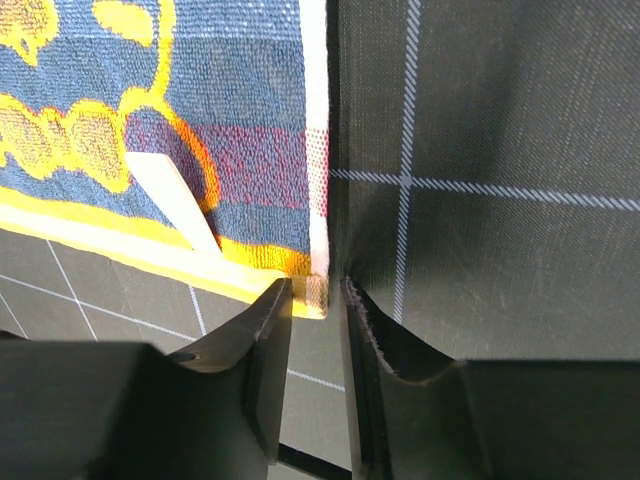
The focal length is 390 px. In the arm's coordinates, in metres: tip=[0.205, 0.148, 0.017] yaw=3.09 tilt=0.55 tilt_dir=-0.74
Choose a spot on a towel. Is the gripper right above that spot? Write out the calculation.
Towel: pixel (214, 85)
Where the gripper would land: (314, 286)
Gap right in the picture: about -0.037 m
Gap up in the picture: about 0.070 m
Picture right, in the arm's axes = (cos(yaw), sin(yaw)) = (cos(3.09), sin(3.09)) = (-0.999, 0.052)
Picture up, in the arm's axes = (-sin(yaw), cos(yaw)) = (-0.052, -0.999)
Move = gap right * picture right + gap up * picture up = -0.037 * (-0.999, 0.052) + 0.070 * (-0.052, -0.999) = (0.033, -0.072) m
Goal = tip + move = (0.205, 0.148) + (0.033, -0.072) = (0.238, 0.076) m
Distance to move = sqrt(0.033^2 + (-0.072)^2) = 0.079 m
Lined up (within 0.02 m)? 0.079 >= 0.02, so no
